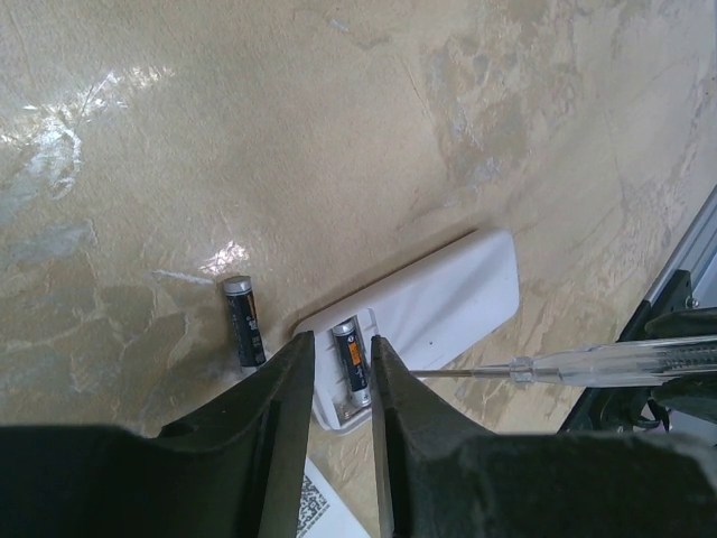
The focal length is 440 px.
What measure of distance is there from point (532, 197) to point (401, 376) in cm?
20.6

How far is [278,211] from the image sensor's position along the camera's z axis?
6.65 inches

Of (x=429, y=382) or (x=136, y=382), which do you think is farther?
(x=429, y=382)

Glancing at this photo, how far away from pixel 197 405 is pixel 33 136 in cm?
10.1

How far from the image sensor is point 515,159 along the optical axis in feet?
0.84

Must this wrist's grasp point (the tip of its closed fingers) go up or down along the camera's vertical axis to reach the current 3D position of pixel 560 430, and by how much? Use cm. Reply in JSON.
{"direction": "down", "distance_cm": 10.3}

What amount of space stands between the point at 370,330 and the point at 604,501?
0.16m

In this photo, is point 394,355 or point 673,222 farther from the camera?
point 673,222

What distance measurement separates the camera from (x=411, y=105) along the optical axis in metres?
0.20

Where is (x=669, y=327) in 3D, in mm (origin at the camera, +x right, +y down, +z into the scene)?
(87, 16, 124)

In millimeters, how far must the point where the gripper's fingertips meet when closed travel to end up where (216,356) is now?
50

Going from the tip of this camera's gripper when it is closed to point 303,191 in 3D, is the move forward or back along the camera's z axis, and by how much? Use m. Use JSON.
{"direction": "forward", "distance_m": 0.026}

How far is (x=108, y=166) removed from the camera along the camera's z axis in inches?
5.21

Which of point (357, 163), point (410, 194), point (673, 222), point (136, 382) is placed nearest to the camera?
point (136, 382)

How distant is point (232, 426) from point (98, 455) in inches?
1.72

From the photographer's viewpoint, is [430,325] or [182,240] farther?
[430,325]

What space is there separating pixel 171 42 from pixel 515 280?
0.640 feet

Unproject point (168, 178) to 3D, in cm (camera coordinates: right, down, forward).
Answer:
(-6.5, -3.1, 14.3)

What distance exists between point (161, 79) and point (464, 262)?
148mm

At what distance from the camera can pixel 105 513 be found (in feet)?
0.11

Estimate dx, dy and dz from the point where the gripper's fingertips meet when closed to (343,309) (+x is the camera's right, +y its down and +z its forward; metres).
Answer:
(-0.001, -0.009, 0.035)

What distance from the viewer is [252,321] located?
6.38 inches

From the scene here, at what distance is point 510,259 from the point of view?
0.24m

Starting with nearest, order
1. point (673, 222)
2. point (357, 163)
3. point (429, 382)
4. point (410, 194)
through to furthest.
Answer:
point (357, 163) → point (410, 194) → point (429, 382) → point (673, 222)

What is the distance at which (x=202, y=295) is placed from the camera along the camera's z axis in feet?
0.51

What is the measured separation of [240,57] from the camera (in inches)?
5.96

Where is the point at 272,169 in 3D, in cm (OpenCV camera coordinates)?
(-3.5, -3.9, 16.5)
